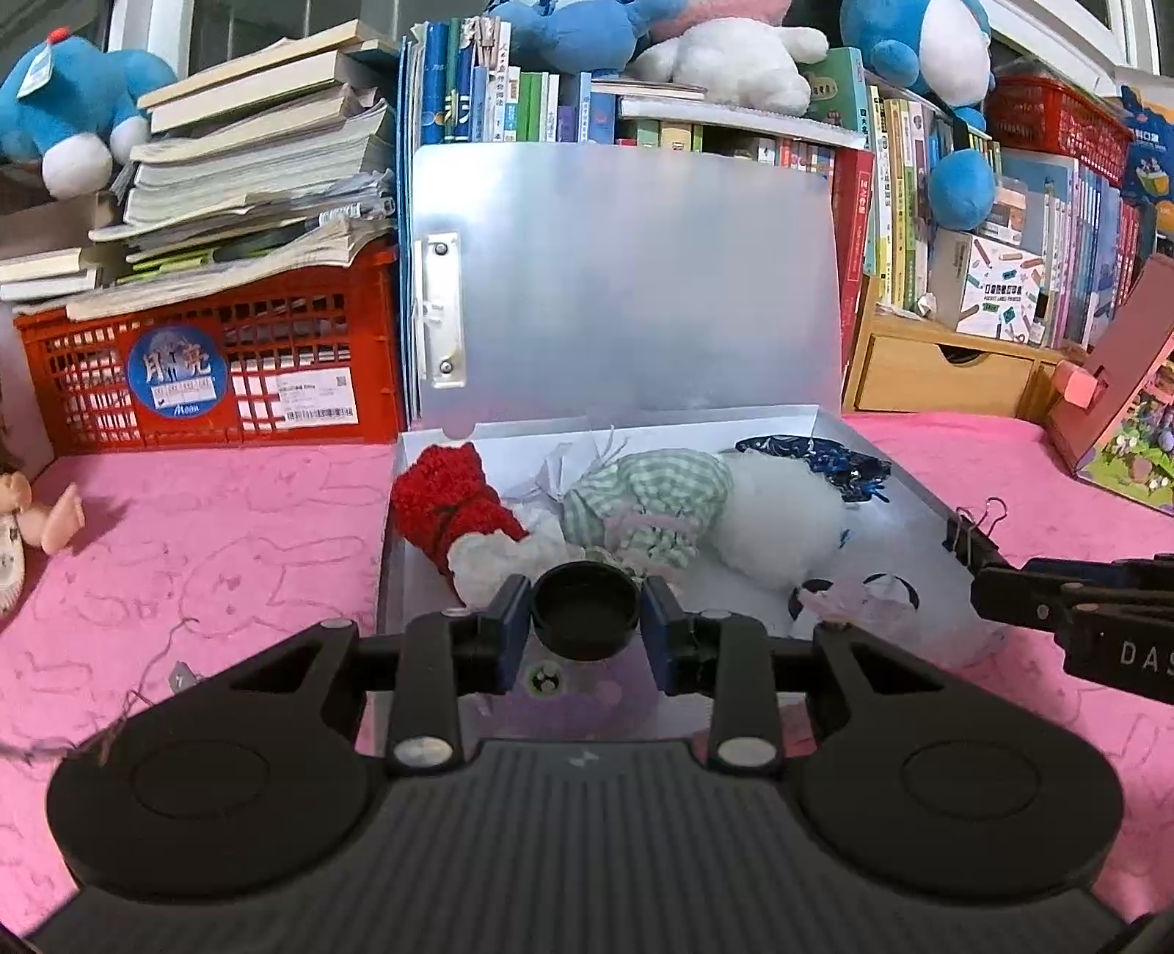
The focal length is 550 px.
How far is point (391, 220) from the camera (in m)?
0.313
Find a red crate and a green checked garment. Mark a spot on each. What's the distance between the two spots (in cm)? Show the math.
Red crate: pixel (307, 319), depth ~ 33.4 cm
Green checked garment: pixel (646, 508), depth ~ 25.2 cm
Difference across the image ~ 24.9 cm
Depth difference = 33.4 - 25.2 = 8.2 cm
Total distance = sqrt(difference across the image**2 + depth difference**2) = sqrt(24.9**2 + 8.2**2) = 26.2 cm
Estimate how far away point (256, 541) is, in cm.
27.3
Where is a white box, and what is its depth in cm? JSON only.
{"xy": [984, 282], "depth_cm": 40.0}
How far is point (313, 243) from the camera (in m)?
0.238
